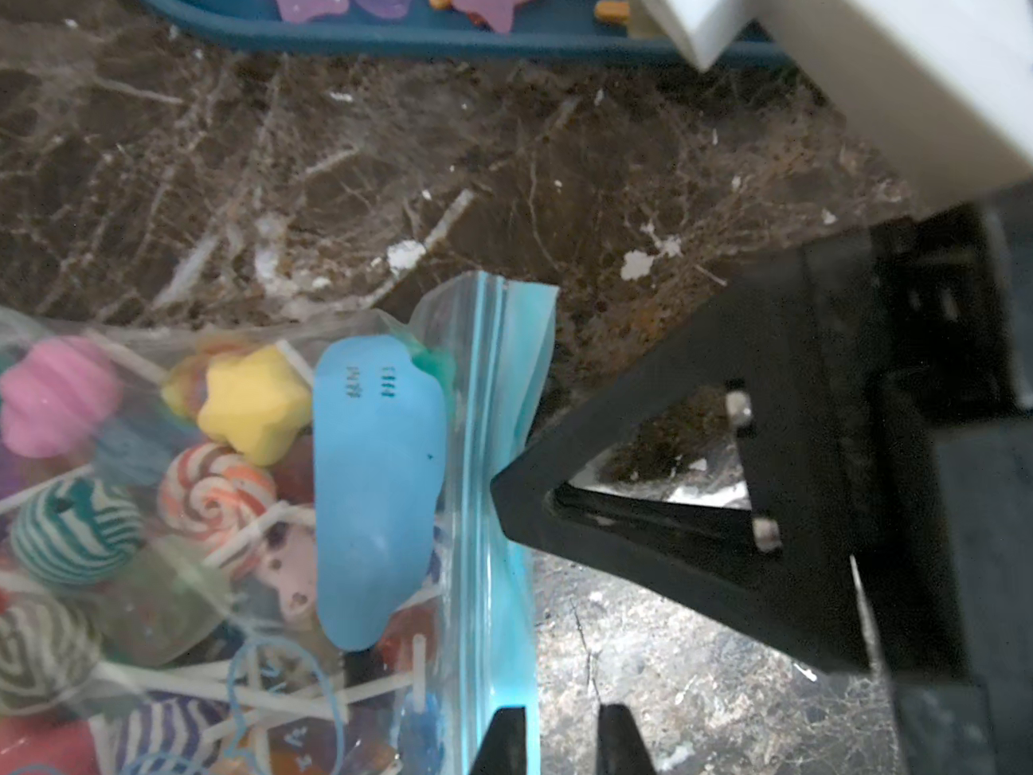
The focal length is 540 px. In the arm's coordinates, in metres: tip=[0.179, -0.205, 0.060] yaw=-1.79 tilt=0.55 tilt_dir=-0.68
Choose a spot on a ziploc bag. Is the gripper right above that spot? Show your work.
Ziploc bag: pixel (117, 559)
Going straight down, the gripper lands at: (520, 660)
Offset right in the picture ~ -0.083 m
Offset up in the picture ~ 0.028 m
Picture right, in the arm's axes = (cos(yaw), sin(yaw)) = (cos(-1.79), sin(-1.79)) = (-0.217, -0.976)
Picture up, in the arm's axes = (-sin(yaw), cos(yaw)) = (0.976, -0.217)
Move = offset right * picture right + offset up * picture up = -0.083 * (-0.217, -0.976) + 0.028 * (0.976, -0.217) = (0.045, 0.075) m
New position = tip + move = (0.179, -0.205) + (0.045, 0.075) = (0.224, -0.130) m
Distance to move = sqrt(0.045**2 + 0.075**2) = 0.087 m
Lined up (within 0.02 m)? 0.087 >= 0.02, so no
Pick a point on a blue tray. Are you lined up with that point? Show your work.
Blue tray: pixel (228, 11)
Going straight down, the gripper lands at: (520, 660)
Offset right in the picture ~ -0.066 m
Offset up in the picture ~ 0.141 m
Picture right, in the arm's axes = (cos(yaw), sin(yaw)) = (cos(-1.79), sin(-1.79)) = (-0.217, -0.976)
Picture up, in the arm's axes = (-sin(yaw), cos(yaw)) = (0.976, -0.217)
Move = offset right * picture right + offset up * picture up = -0.066 * (-0.217, -0.976) + 0.141 * (0.976, -0.217) = (0.152, 0.034) m
New position = tip + move = (0.179, -0.205) + (0.152, 0.034) = (0.331, -0.171) m
Distance to move = sqrt(0.152**2 + 0.034**2) = 0.156 m
Lined up (within 0.02 m)? 0.156 >= 0.02, so no
